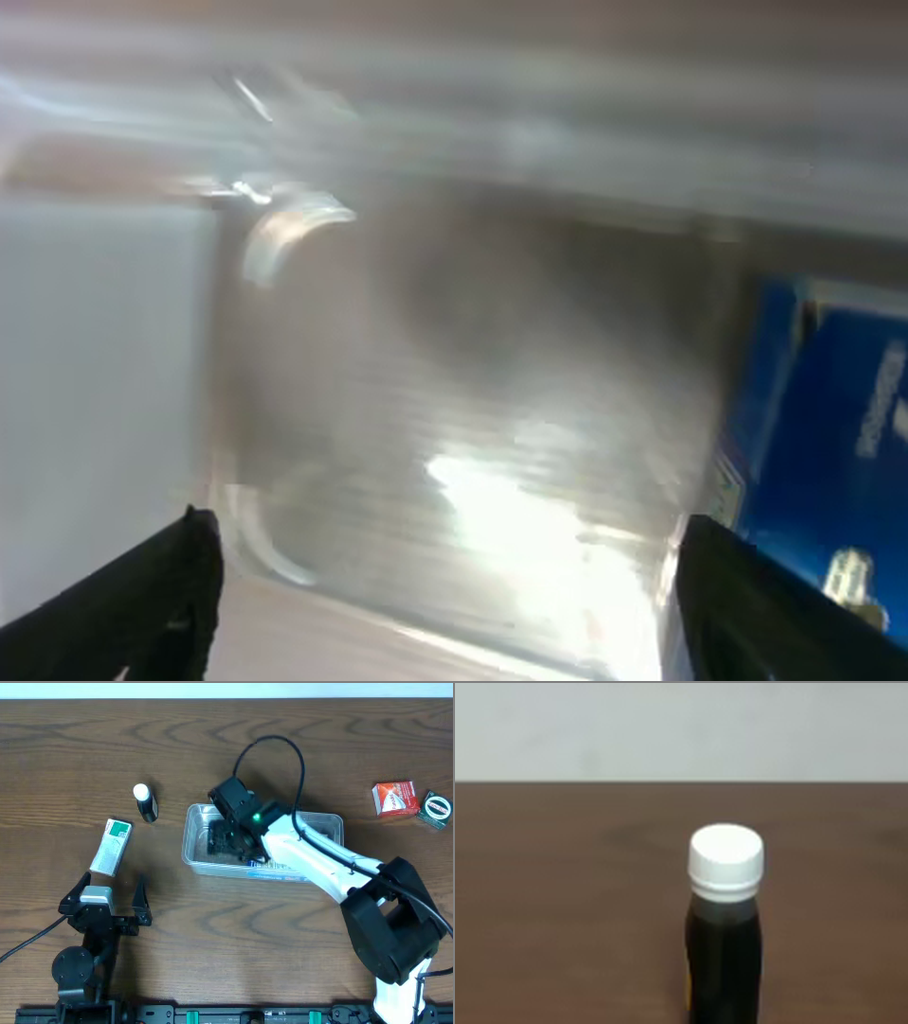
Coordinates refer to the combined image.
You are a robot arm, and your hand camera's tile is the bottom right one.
**Where along the depth axis is the spot at pixel <881, 871>, counting from the camera, in metres? Digits only.**
0.493

**how much further back is the spot at pixel <686, 724> compared to the spot at pixel <719, 957>
Measure in metres. Digits only.**
0.299

**Is the spot at pixel <758, 982> more in the foreground than the spot at pixel <818, 684>? (Y/N)**
Y.

**Camera-to-spot at pixel <688, 767> range, in metres? Digits only.**
0.617

**distance camera the spot at pixel <530, 826>
Measure in metres. Digits only.**
0.552

**Could you work out the distance between the spot at pixel <758, 982> and the spot at pixel <818, 684>, in metres? Digits only.**
0.338

